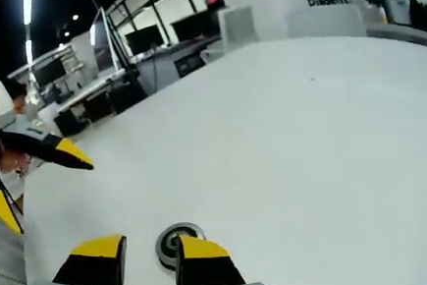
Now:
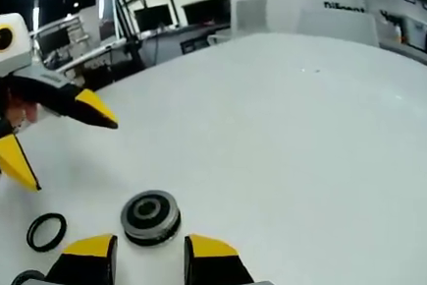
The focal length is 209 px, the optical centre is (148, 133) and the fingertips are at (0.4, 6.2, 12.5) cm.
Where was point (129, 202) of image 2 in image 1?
[159, 235]
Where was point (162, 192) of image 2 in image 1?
[187, 223]
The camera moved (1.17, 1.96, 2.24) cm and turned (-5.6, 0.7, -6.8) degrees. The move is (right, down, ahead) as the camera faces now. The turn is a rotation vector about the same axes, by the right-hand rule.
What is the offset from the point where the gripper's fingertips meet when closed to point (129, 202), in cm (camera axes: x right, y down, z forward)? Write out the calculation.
Same point in image 1: (159, 235)
Lens distortion: large, but it mostly cancels out here
Without the rotation = (159, 235) rotated by (5.6, -0.7, 6.8) degrees = (146, 211)
Shift in x = 146 - 129 = 17 px
Pixels from centre = 146 - 148 = -2 px
Depth = (focal length × move right - pixels from centre × move ahead) / shift = (209 × 1.17 - (-2) × 2.24) / 17 = (244.53 - (-4.48)) / 17 = 249.01 / 17 = 14.6 cm
Right of the camera ≈ -1.4 cm
Down from the camera ≈ 5.1 cm
From the fingertips = (right, down, depth) - fingertips = (-1.4, 5.1, 14.6) - (0.4, 6.2, 12.5) = (-1.8, -1.1, 2.1) cm
Between the fingers? no
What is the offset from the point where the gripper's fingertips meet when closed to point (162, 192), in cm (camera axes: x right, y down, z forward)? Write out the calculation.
Same point in image 1: (187, 223)
Lens distortion: too large to triangulate
Depth ≈ 15.0 cm
Right of the camera = (x - centre x) × depth / focal length = (162 - 148) × 15.0 / 209 = 1.0 cm
Down from the camera = (y - centre y) × depth / focal length = (192 - 133) × 15.0 / 209 = 4.2 cm
From the fingertips = (right, down, depth) - fingertips = (1.0, 4.2, 15.0) - (0.4, 6.2, 12.5) = (0.6, -2.0, 2.5) cm
Between the fingers? no
